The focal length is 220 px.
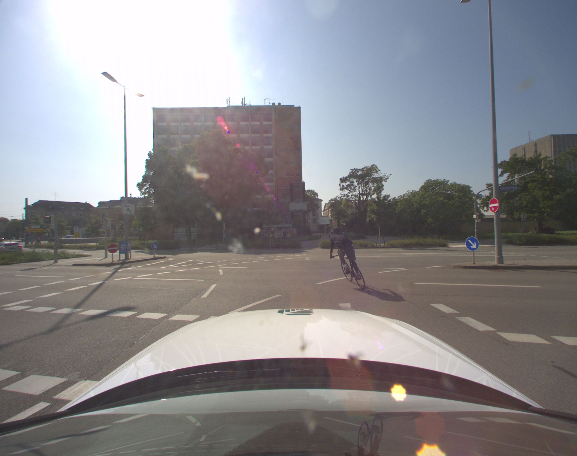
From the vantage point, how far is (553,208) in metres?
26.0

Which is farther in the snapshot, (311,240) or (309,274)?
(311,240)

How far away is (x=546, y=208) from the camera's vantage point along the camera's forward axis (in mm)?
26909

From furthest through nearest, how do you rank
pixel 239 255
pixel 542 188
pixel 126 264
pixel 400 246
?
pixel 542 188 → pixel 400 246 → pixel 239 255 → pixel 126 264

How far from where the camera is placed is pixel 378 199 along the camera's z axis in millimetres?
22833

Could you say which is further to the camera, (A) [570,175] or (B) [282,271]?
(A) [570,175]

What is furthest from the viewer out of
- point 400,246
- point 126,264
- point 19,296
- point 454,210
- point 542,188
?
point 542,188

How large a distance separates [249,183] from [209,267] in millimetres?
30545

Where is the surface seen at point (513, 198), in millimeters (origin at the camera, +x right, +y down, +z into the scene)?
(31362, -3882, 30698)

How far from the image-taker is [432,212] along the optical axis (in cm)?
2693

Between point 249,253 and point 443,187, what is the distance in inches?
969

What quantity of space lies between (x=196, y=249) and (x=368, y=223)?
34.6 meters

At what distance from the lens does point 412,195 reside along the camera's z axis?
29522 millimetres

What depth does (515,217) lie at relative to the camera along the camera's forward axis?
32821 mm

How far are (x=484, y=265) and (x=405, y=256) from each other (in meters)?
5.14

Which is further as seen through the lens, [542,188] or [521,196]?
[521,196]

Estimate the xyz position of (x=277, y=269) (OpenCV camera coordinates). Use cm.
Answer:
(-67, 183, 943)

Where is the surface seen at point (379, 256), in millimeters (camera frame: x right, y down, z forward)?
(5617, 1892, 13885)

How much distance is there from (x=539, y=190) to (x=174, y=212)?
4917 cm

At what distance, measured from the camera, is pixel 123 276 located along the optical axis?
28.2 feet

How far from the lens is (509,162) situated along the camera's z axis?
31005mm

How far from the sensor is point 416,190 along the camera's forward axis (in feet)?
97.9

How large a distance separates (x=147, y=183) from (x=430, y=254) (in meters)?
38.6
